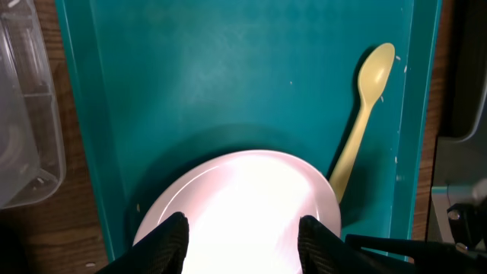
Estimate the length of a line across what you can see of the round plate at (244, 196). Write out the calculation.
True span: about 16.6 cm
Opposite edges: (148, 211), (339, 212)
Span in the image = sqrt((339 - 148)^2 + (212 - 211)^2) = 191 px
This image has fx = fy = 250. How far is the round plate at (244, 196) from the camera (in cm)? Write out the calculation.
Distance from the camera = focal length * true span / span in the image = 250 * 16.6 / 191 = 21.7 cm
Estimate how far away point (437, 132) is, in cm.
28.0
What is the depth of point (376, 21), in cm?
22.3
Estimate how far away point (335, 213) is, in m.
0.228
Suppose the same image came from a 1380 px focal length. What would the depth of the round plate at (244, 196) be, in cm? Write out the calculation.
Distance from the camera = focal length * true span / span in the image = 1380 * 16.6 / 191 = 119.9 cm
